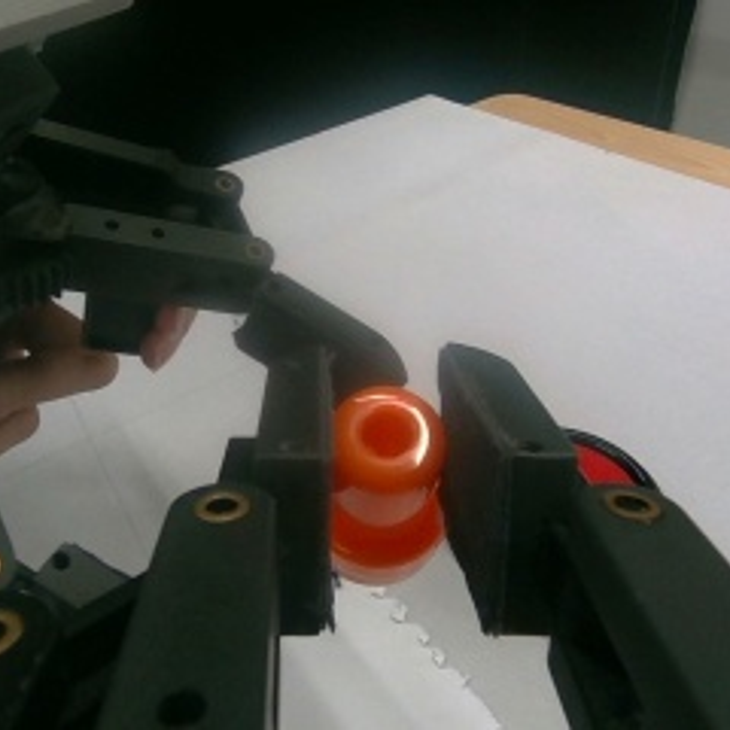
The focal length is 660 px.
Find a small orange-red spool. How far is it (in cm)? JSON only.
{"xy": [387, 430], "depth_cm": 9.7}
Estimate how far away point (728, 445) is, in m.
0.25
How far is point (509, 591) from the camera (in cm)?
7.6
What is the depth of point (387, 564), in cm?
9.7
